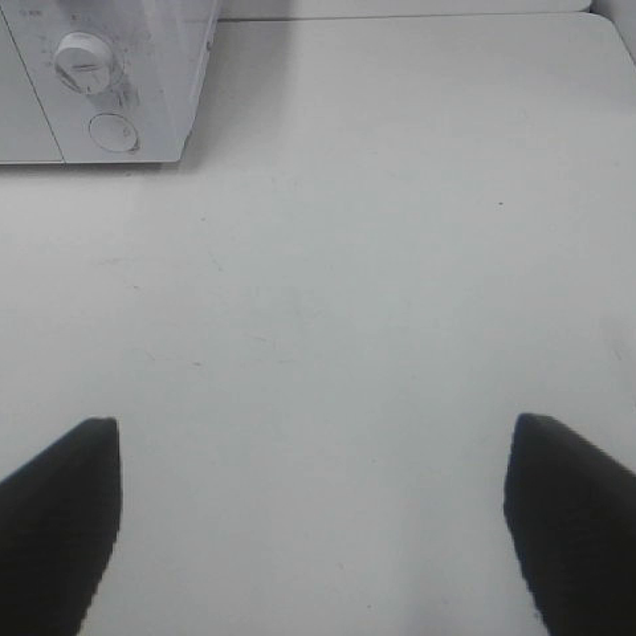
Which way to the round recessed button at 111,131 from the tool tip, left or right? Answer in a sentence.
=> Aligning the TCP with the round recessed button at 111,131 requires a shift to the left.
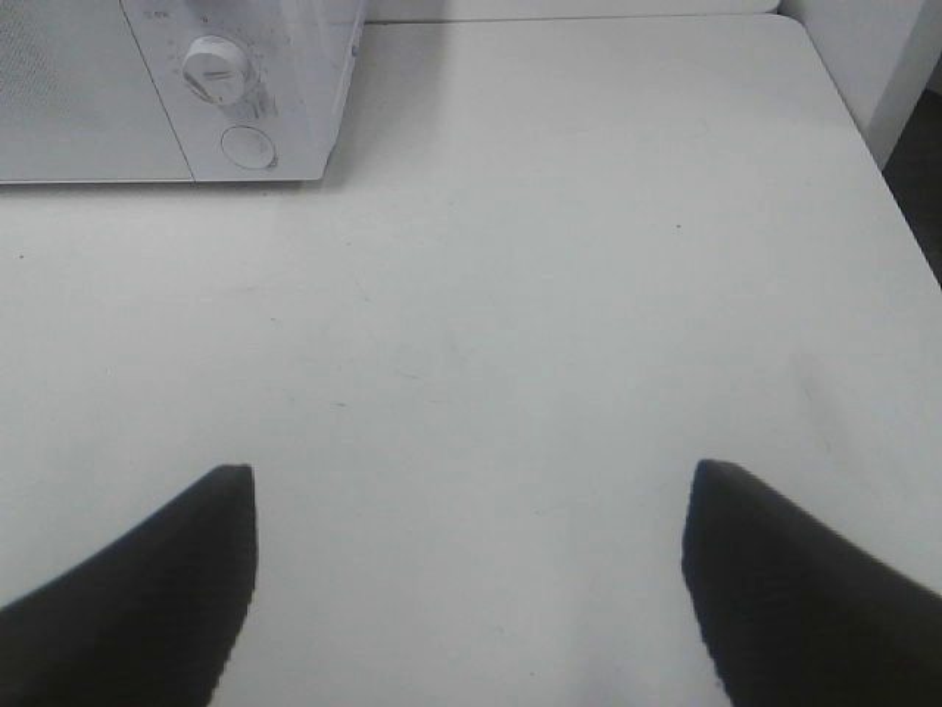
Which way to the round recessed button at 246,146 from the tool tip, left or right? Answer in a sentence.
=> Aligning the TCP with the round recessed button at 246,146 requires a shift to the left.
